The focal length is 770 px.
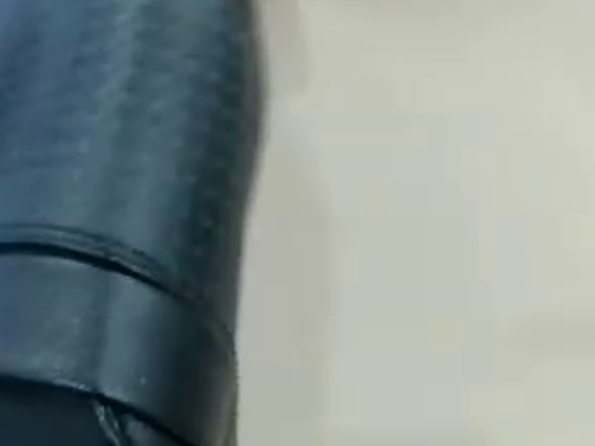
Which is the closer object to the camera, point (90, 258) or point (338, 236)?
point (90, 258)

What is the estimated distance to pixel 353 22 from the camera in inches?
17.02

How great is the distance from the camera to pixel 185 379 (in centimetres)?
12.5

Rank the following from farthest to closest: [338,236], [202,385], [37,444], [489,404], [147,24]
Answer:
[338,236] → [489,404] → [147,24] → [202,385] → [37,444]

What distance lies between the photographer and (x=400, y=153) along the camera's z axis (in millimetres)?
406

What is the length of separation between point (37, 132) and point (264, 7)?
12.75 inches

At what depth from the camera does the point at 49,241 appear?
12.5cm

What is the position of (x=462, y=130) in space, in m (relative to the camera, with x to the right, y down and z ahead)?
(0.089, -0.051, 0.409)

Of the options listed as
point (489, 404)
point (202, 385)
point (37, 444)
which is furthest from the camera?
point (489, 404)

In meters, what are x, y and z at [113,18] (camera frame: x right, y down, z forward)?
(-0.036, -0.043, 0.151)

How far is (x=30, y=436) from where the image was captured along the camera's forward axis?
10.8 cm

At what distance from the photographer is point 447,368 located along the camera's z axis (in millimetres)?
371

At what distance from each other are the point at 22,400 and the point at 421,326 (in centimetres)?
28.8

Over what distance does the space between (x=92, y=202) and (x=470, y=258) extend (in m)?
0.286

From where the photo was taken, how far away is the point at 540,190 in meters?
0.396

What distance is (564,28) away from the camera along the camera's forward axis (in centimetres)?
42.5

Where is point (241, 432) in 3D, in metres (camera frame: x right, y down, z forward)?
(-0.026, 0.102, 0.366)

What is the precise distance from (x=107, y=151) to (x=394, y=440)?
0.267 m

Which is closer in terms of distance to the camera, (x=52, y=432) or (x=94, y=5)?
(x=52, y=432)

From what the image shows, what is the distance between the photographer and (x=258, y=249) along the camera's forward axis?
39.5cm

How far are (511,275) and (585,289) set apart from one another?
0.132 ft

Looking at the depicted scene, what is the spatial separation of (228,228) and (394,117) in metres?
0.280

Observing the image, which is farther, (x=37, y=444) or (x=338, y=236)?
(x=338, y=236)
